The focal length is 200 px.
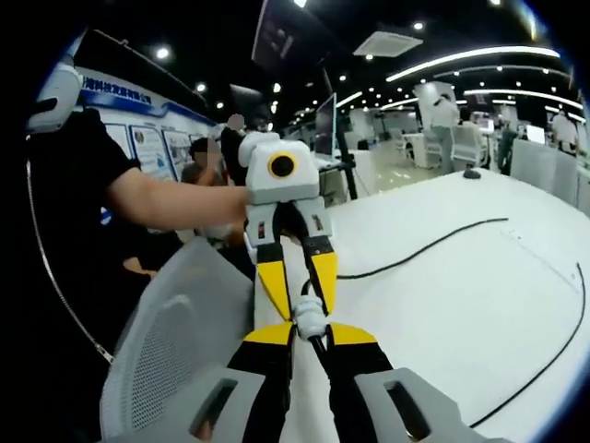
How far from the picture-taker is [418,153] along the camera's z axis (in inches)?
121.67

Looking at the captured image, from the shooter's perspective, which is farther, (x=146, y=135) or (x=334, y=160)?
(x=146, y=135)

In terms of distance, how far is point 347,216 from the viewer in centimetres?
57.6

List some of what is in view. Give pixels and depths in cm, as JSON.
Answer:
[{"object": "gland", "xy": [312, 318], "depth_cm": 10.8}]

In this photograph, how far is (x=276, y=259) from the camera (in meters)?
0.155

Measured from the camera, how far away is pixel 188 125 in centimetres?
274.2

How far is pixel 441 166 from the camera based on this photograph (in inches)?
104.60

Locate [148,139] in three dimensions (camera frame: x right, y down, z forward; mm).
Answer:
(-2045, -1178, 1797)

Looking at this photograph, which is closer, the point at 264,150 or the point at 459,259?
the point at 264,150

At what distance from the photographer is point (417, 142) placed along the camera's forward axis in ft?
9.877

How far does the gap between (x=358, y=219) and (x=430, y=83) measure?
4.756 m

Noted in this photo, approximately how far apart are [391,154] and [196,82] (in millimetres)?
4213

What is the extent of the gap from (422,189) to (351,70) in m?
4.219

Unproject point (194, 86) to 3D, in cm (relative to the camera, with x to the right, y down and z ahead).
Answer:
(-194.5, -257.1, 243.1)

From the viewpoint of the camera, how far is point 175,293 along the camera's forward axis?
22.9 cm

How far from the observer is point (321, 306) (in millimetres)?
131

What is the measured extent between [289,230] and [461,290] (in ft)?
0.946

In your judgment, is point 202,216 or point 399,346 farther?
point 202,216
